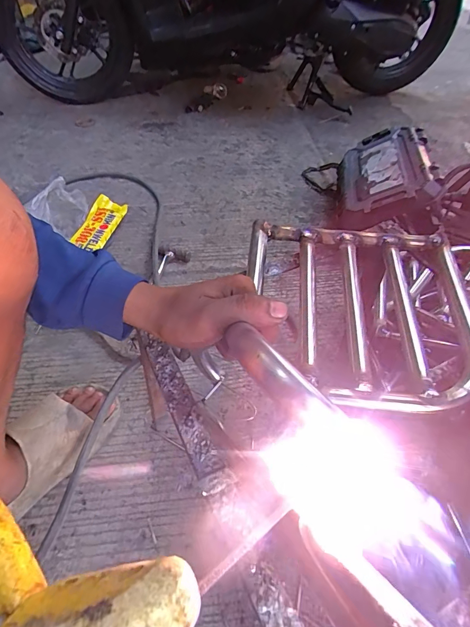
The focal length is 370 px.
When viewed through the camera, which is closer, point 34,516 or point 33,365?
point 34,516

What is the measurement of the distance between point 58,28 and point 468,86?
1.821 m

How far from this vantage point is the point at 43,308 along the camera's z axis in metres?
0.323

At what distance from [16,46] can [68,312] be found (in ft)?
5.280

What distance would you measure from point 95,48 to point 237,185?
0.849 metres

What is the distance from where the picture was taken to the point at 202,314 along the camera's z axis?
10.94 inches

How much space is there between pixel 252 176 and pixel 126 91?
2.903ft

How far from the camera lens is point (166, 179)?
3.819ft

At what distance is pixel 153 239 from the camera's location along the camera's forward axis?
946 mm

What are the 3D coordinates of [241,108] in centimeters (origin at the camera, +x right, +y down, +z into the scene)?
(2.8, -87.9, 157.6)

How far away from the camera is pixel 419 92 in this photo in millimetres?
1698

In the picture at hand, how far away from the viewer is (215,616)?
457 mm

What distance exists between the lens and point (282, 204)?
3.508ft

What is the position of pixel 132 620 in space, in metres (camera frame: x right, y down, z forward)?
(-0.023, 0.068, 0.081)

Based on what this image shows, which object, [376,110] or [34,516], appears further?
[376,110]

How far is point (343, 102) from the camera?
4.994ft

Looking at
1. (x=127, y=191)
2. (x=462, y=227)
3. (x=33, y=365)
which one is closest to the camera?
(x=33, y=365)

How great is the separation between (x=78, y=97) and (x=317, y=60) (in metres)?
0.988

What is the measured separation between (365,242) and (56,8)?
152.2cm

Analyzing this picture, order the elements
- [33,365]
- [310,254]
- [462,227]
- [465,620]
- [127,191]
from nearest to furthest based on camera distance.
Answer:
[465,620] → [310,254] → [33,365] → [462,227] → [127,191]

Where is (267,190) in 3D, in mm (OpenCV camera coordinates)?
(98, -377, 1123)

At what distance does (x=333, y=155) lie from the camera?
49.33 inches
